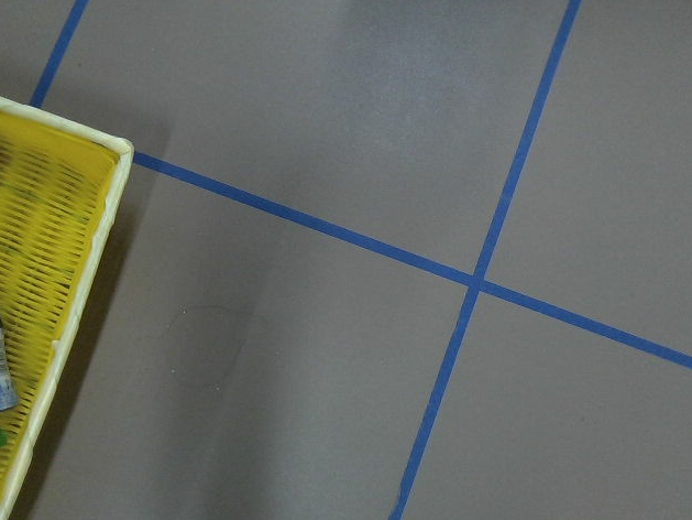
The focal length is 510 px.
range to the point at <317, 162>: 17.1 in
range delta the point at <101, 46> minus the point at <127, 149>: 3.1 in
the point at <215, 198> depth: 16.8 in
the point at <544, 218> camera distance: 17.4 in
the point at <11, 209> distance from viewpoint: 16.0 in
camera range to the point at <440, 283>: 17.1 in
